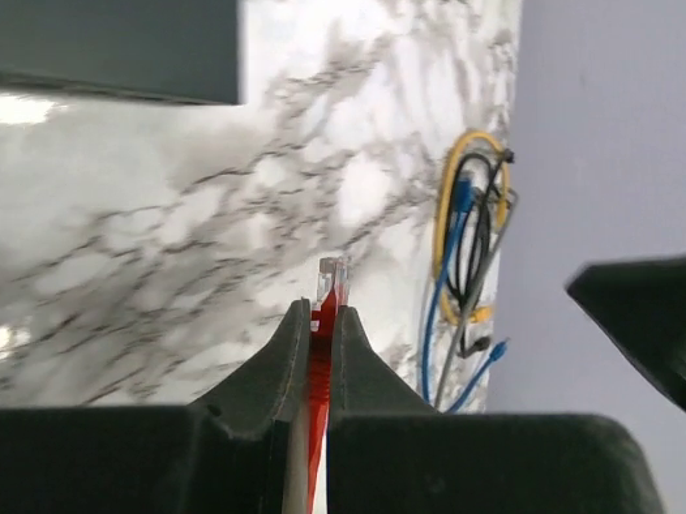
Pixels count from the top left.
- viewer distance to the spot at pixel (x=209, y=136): 7 inches
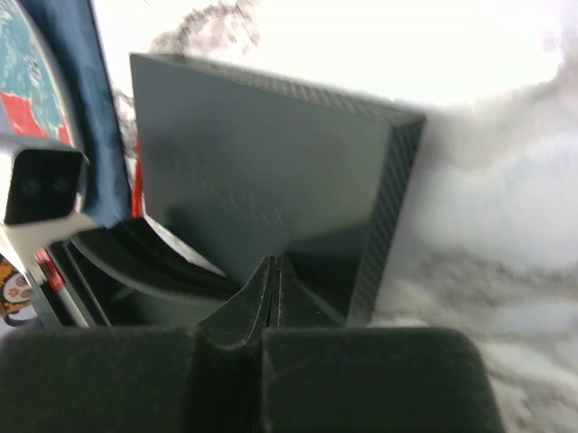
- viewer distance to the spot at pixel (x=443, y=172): 5 inches
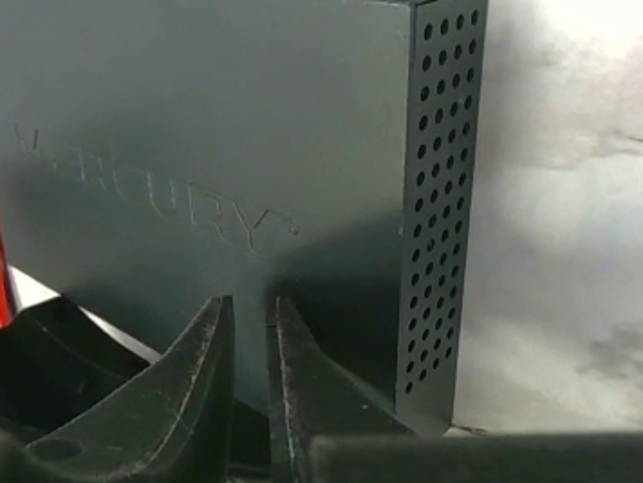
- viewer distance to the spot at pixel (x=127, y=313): 8 inches
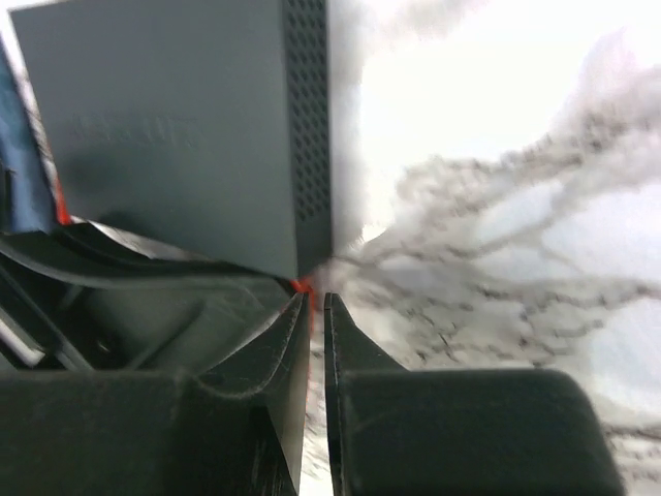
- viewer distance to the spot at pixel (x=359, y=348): 4 inches
